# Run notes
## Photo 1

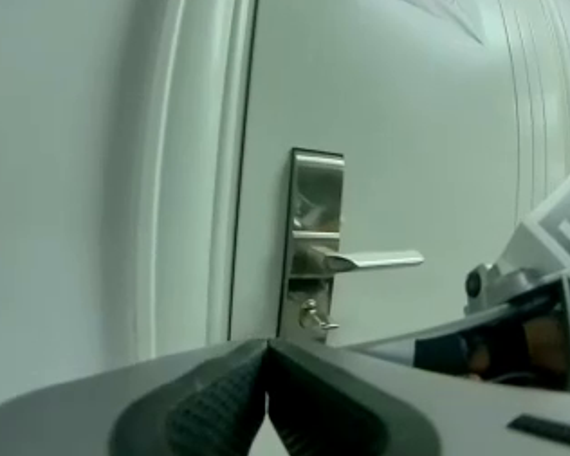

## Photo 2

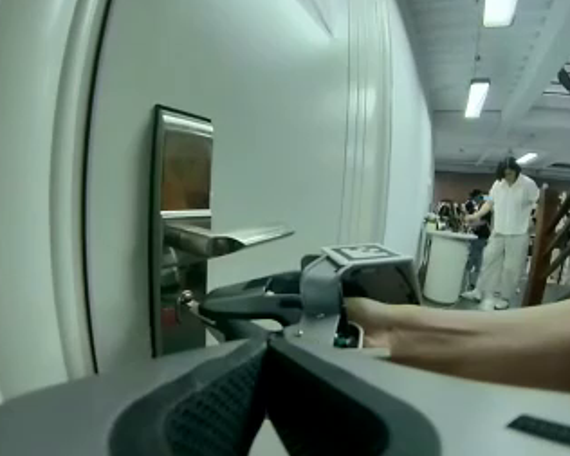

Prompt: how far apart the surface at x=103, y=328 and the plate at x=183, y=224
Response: 124 mm.

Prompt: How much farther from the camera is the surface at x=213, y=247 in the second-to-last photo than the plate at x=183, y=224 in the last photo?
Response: 46 mm.

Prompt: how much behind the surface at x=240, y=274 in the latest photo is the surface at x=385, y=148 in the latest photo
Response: 570 mm.

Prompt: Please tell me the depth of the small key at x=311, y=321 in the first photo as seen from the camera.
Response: 344 mm.

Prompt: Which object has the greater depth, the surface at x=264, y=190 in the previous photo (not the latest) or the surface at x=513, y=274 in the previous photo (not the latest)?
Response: The surface at x=264, y=190 in the previous photo (not the latest).

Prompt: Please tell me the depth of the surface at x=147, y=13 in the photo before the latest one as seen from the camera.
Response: 241 mm.

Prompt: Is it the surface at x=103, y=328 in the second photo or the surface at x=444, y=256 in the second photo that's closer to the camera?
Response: The surface at x=103, y=328 in the second photo.

